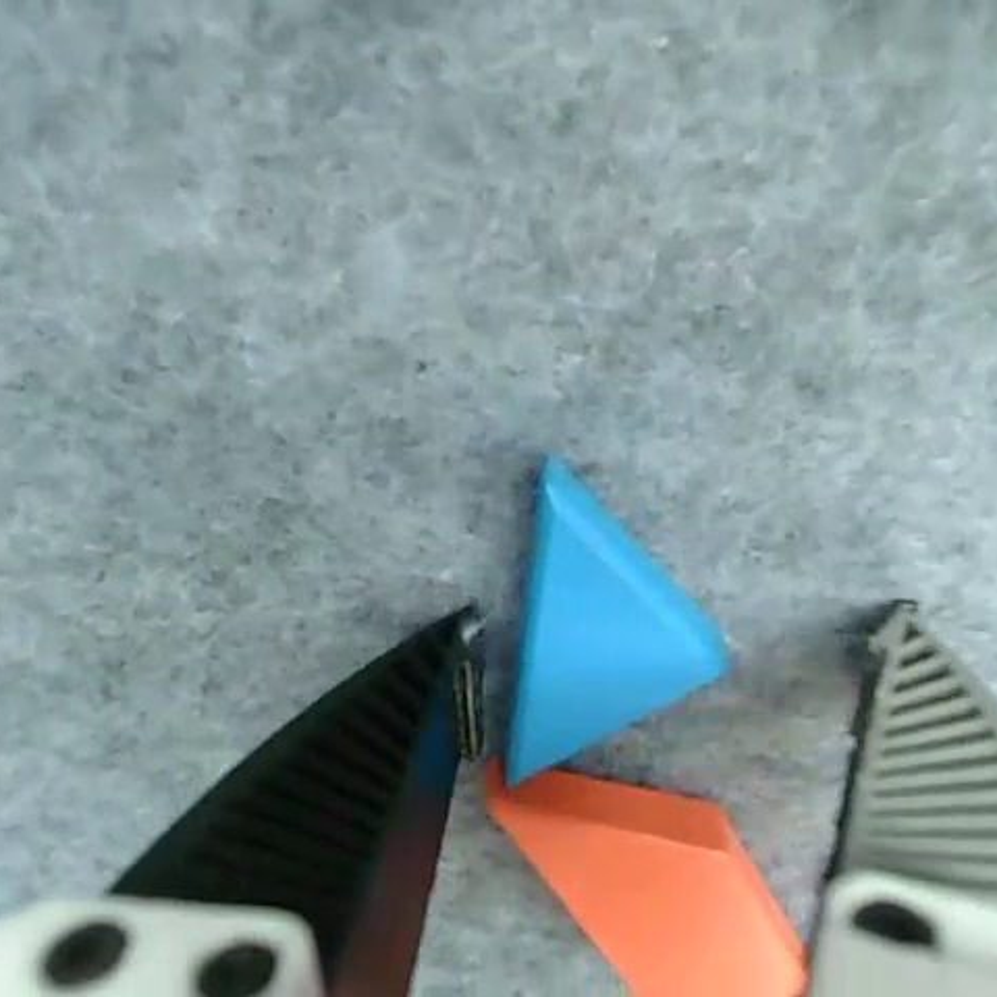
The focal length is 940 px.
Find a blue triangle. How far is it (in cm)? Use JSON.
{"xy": [593, 626], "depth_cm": 10.7}
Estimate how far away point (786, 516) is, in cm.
11.0
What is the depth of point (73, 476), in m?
0.11
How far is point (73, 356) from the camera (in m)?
0.10
